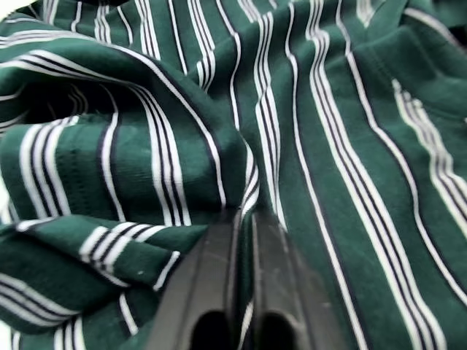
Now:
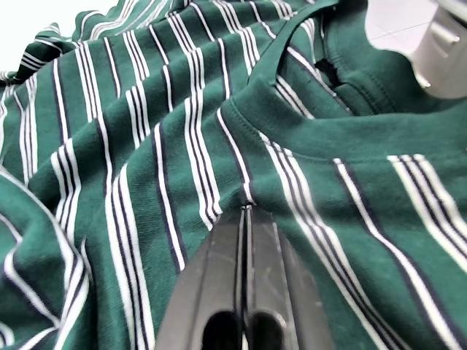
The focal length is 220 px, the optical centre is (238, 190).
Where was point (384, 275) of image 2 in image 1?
out of view
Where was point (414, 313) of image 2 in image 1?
out of view
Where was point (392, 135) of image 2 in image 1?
out of view
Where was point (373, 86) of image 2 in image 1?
out of view
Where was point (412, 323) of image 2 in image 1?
out of view
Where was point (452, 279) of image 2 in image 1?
out of view
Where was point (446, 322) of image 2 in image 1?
out of view
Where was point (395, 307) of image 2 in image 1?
out of view
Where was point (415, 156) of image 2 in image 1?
out of view
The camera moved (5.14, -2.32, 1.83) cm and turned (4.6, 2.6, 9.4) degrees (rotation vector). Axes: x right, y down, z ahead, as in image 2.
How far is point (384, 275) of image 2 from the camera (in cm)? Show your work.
Same point in image 1: out of view, so can't triangulate
Estimated depth ~ 6.9 cm
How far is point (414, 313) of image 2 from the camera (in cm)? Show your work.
Same point in image 1: out of view, so can't triangulate
Estimated depth ~ 6.3 cm
